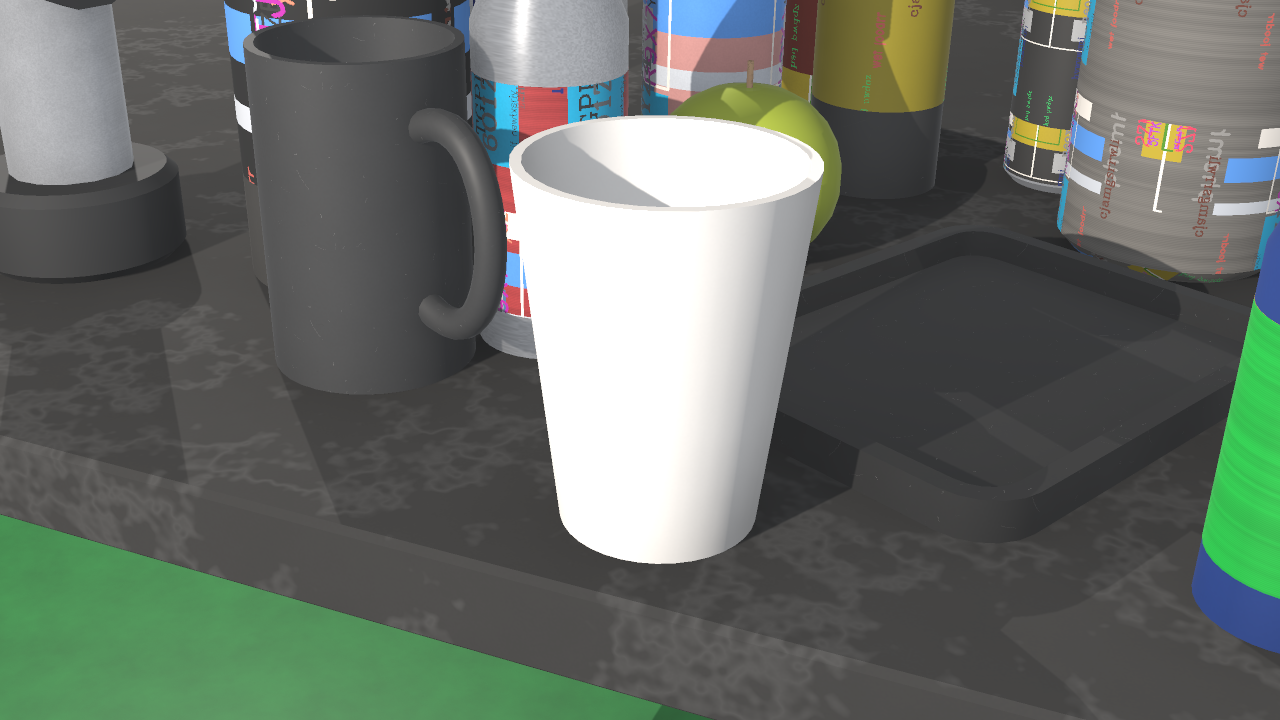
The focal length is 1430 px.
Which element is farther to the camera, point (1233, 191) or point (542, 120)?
point (1233, 191)

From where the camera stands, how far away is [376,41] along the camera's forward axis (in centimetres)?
47.7

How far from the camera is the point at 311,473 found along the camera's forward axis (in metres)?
0.416

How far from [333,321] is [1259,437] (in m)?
0.270

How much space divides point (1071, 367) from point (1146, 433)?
0.065 metres

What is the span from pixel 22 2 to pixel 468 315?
215mm

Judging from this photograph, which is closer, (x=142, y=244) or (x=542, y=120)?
(x=542, y=120)

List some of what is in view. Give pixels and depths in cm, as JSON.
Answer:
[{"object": "mug", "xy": [372, 201], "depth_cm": 43.4}]

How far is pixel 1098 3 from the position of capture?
54.8 cm

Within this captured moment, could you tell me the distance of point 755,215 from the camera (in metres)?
0.328

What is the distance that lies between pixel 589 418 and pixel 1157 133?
29.1 cm

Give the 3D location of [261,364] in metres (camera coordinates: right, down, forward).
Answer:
(-0.127, 0.002, 0.480)

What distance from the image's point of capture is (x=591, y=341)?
1.133 feet

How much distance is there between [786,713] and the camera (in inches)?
13.90

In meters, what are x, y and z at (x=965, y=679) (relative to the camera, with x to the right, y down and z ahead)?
(0.076, 0.075, 0.335)

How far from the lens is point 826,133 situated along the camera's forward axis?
1.785 ft

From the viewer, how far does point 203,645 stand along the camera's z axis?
1.434m

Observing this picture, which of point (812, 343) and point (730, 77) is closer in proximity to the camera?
point (812, 343)
